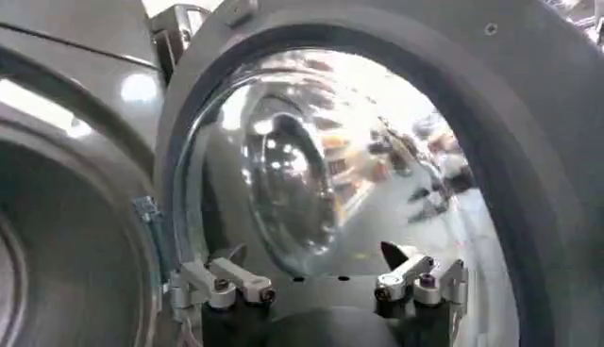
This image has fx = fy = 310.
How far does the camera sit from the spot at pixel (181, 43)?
60.1cm

